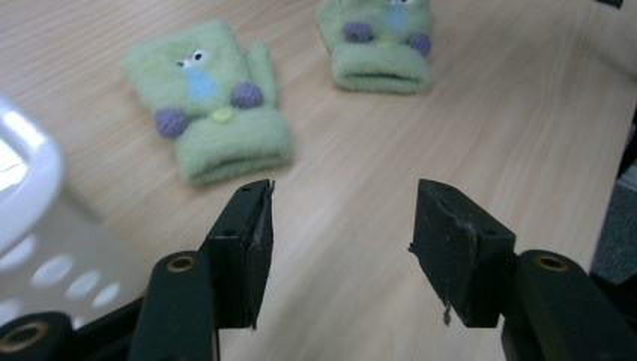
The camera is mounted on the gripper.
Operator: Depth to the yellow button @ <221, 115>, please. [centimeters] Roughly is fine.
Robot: Roughly 17 cm.
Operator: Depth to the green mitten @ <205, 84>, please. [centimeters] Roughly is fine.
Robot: Roughly 18 cm.
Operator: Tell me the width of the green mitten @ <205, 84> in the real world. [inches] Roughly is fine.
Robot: Roughly 3 in.
